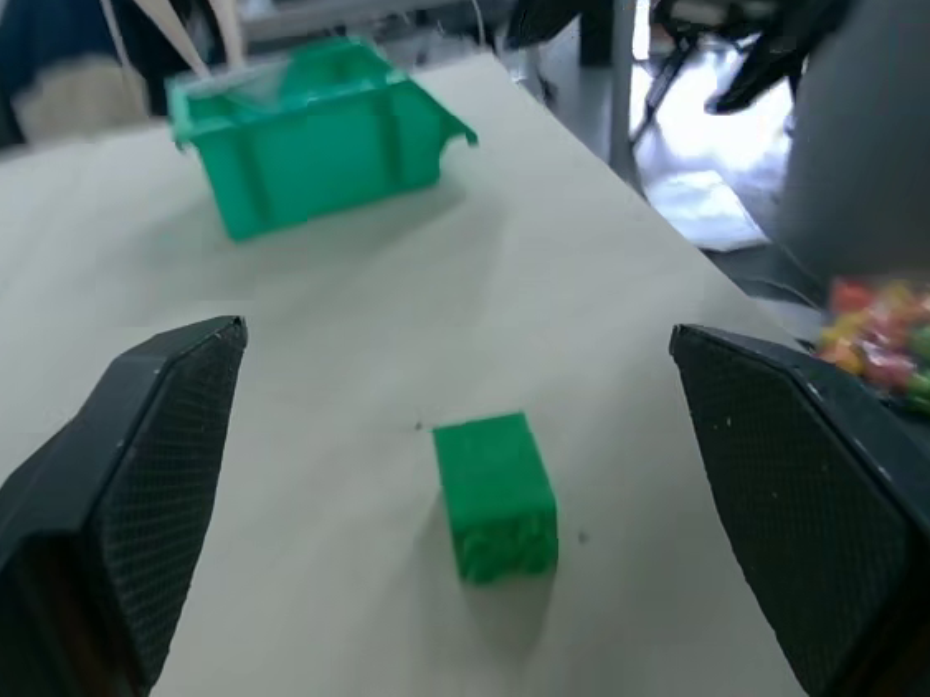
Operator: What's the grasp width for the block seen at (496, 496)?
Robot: The block seen at (496, 496): about 1.3 inches.
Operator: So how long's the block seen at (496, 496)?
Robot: Around 2.0 inches, longest side.
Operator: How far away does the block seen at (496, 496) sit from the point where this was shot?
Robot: I'd say 7.7 inches.
